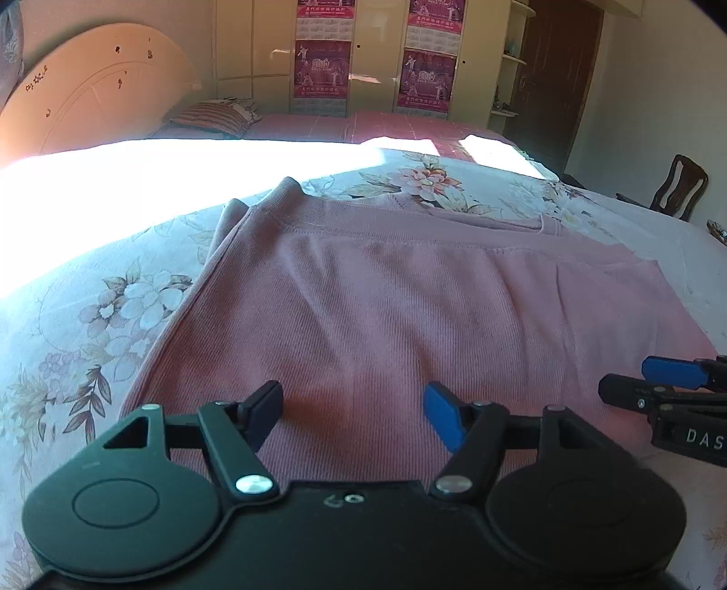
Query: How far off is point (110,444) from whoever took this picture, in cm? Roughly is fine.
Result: 7 centimeters.
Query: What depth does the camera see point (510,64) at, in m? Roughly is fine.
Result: 2.06 meters.
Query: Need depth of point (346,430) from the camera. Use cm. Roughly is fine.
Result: 16 centimeters.
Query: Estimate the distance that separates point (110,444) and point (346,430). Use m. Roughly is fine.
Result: 0.12 meters.
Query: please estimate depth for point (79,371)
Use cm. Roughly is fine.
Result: 17 centimeters.
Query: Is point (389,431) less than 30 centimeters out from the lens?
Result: Yep.
